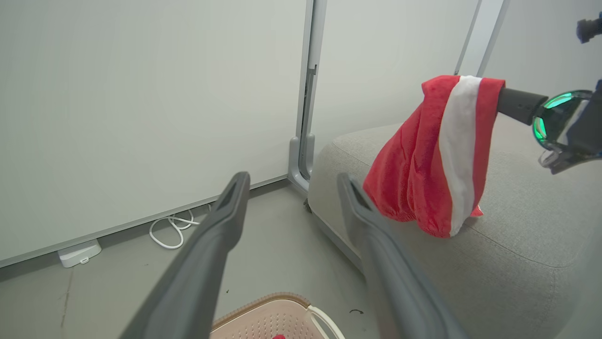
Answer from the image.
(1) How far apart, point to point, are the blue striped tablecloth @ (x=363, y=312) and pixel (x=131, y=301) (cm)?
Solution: No blue striped tablecloth in this image
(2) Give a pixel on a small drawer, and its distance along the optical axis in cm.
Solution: Can't see any small drawer
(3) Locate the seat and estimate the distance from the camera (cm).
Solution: (x=518, y=226), 34.6cm
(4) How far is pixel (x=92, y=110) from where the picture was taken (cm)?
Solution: 50.2
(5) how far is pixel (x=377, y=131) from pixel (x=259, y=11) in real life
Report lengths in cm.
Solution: 47.0
